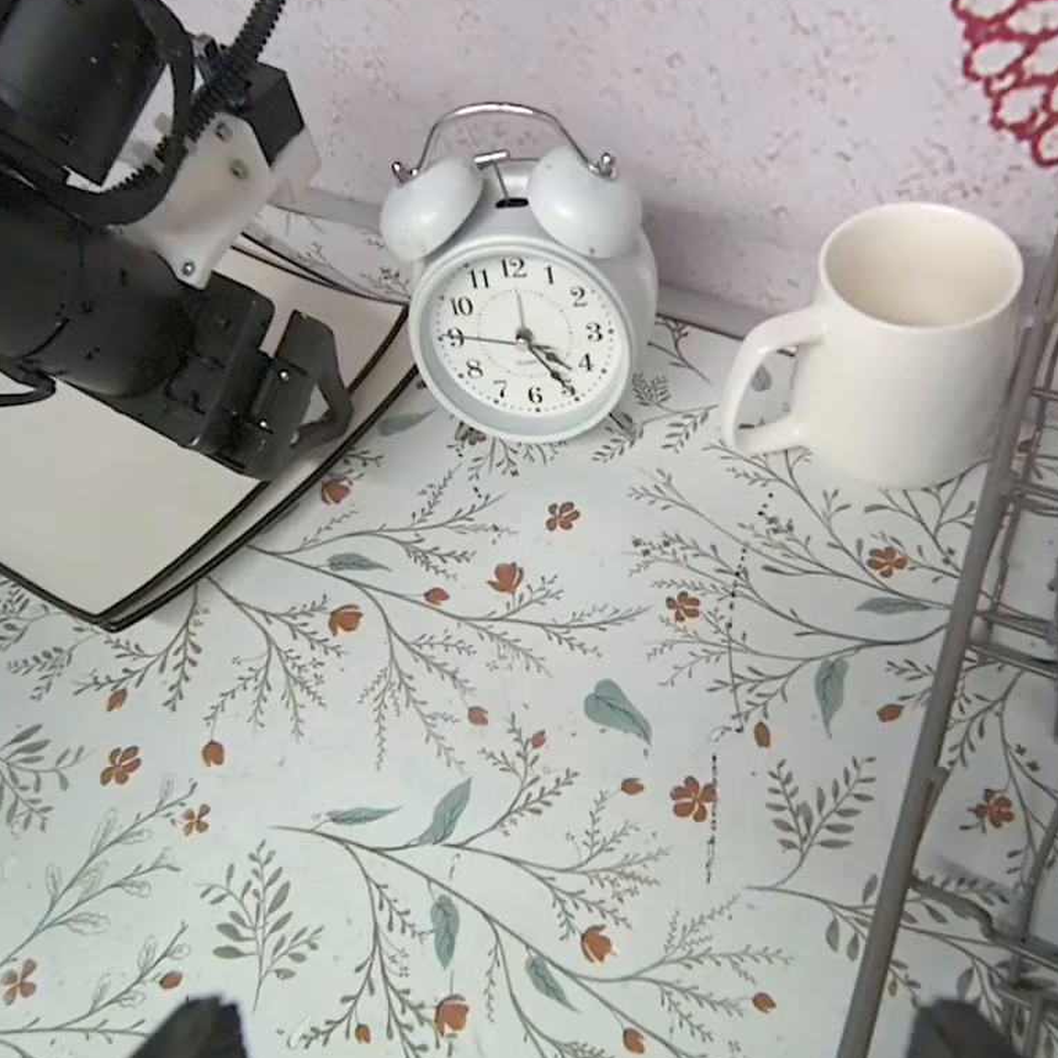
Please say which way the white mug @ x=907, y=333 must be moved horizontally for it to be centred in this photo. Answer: left
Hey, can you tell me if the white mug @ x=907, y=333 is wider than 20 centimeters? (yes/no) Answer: no
